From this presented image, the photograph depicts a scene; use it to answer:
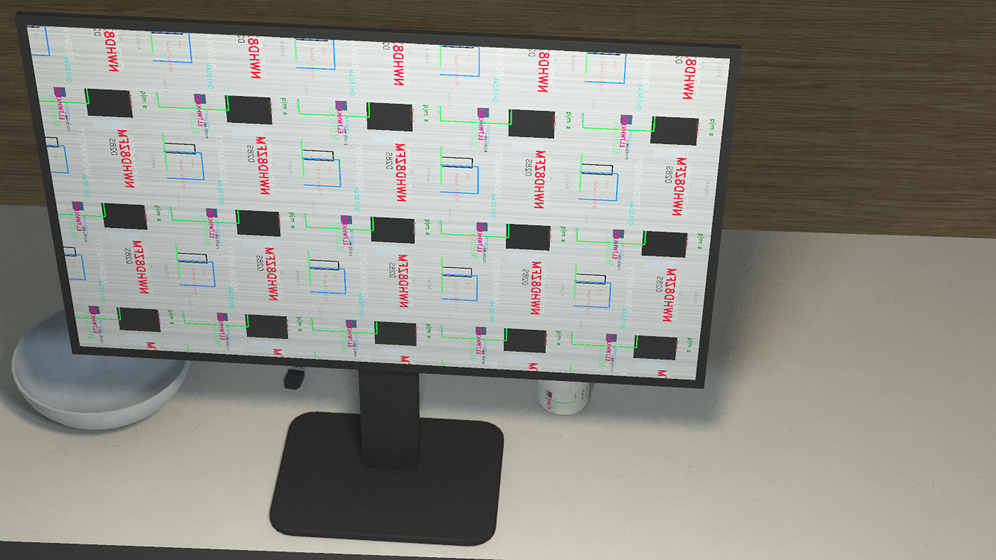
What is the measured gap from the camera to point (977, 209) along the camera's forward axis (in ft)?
11.604

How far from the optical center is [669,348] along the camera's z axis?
1711 millimetres

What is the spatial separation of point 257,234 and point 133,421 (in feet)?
1.039

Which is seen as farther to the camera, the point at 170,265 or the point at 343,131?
the point at 170,265

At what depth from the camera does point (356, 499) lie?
1.812 m

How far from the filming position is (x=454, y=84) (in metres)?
1.547

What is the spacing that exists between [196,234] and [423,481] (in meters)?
0.353

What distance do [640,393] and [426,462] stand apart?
0.251 m

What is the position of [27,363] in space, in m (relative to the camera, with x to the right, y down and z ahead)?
(-0.487, 0.087, 1.923)

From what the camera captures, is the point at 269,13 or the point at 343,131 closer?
the point at 343,131

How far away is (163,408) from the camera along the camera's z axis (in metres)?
1.926

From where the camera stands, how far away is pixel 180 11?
407.1 cm

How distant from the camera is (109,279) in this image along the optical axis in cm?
170.5

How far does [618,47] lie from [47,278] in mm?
857

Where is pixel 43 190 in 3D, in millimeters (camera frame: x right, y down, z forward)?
(-868, -172, 3543)

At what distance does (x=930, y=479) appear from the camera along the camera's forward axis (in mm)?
1860

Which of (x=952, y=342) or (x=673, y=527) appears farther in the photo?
(x=952, y=342)
